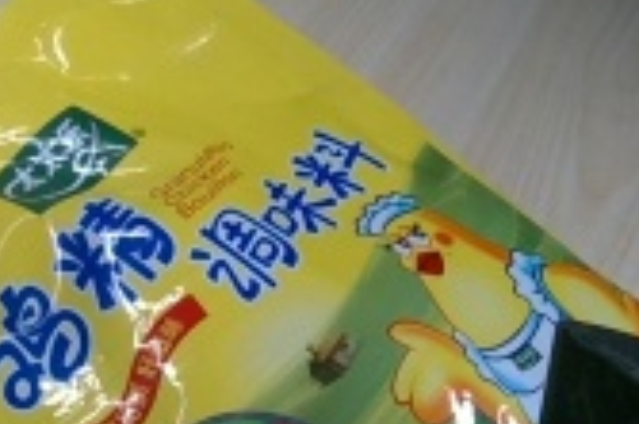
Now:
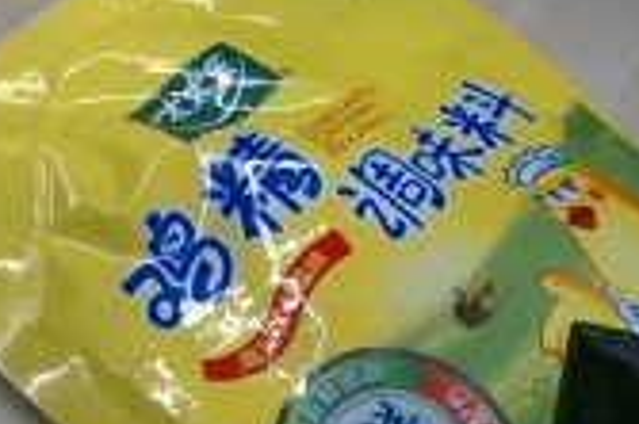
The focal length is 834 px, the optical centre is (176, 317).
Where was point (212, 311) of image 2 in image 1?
[70, 387]
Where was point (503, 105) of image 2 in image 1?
[353, 153]
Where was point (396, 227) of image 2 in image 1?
[249, 287]
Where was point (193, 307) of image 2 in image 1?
[51, 384]
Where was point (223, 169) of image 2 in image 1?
[76, 240]
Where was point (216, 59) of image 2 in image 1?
[67, 124]
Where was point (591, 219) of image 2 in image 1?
[438, 265]
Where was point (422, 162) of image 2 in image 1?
[275, 218]
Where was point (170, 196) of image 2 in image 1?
[23, 271]
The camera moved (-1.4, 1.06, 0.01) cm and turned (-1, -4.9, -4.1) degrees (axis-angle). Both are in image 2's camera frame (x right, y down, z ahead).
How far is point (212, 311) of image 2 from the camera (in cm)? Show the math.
Match in image 1: (70, 387)
Lens distortion: small
Without the rotation = (70, 387) rotated by (1, 4.9, 4.1) degrees = (138, 367)
Disparity in x = 138 - 212 = -74 px
Pixels from centre = 138 - 176 = -38 px
Depth = (focal length · move right - pixels from centre · move ahead) / disparity = (834 · (-1.4) - (-38) · 0.01) / (-74) = (-1167.6 - (-0.38)) / (-74) = -1167.22 / (-74) = 15.8 cm
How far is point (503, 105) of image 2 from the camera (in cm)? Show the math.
Match in image 1: (353, 153)
Lens distortion: small
Without the rotation = (353, 153) rotated by (1, 4.9, 4.1) degrees = (442, 150)
Disparity in x = 442 - 503 = -61 px
Pixels from centre = 442 - 176 = 266 px
Depth = (focal length · move right - pixels from centre · move ahead) / disparity = (834 · (-1.4) - 266 · 0.01) / (-61) = (-1167.6 - 2.66) / (-61) = -1170.26 / (-61) = 19.2 cm
